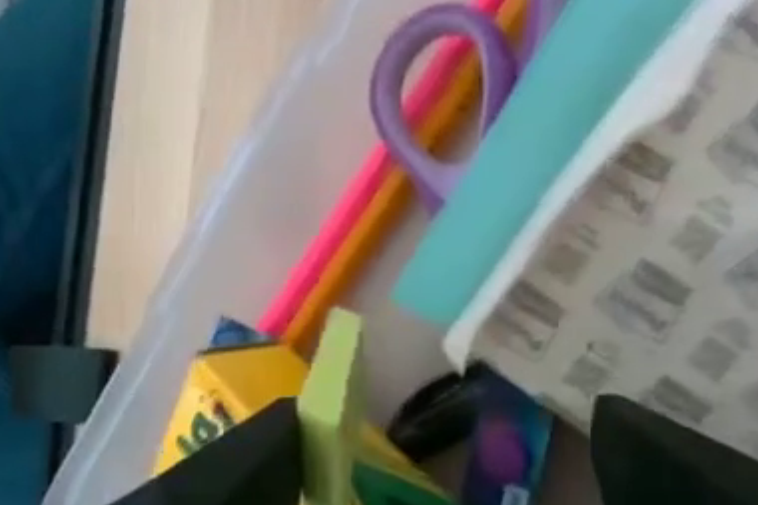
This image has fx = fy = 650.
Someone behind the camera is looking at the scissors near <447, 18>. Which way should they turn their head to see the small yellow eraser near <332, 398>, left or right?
left
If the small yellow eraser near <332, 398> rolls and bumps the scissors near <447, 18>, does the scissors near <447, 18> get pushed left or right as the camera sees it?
right
